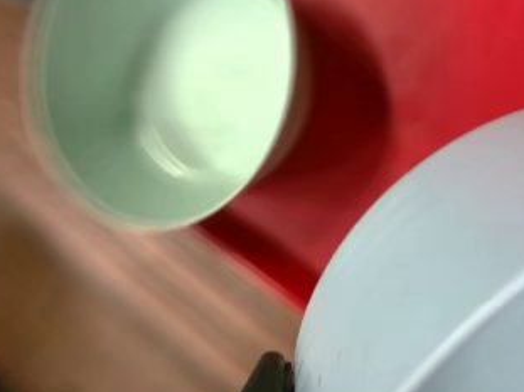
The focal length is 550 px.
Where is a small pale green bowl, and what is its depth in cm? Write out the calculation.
Location: (160, 46)
Opposite edges: (26, 65), (294, 65)
Span in pixels = 294 - 26 = 268 px
True span ~ 11.0 cm
Distance = focal length * true span / span in pixels = 550 * 11.0 / 268 = 22.6 cm
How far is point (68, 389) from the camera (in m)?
0.286
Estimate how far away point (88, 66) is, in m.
0.239
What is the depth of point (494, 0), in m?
0.196
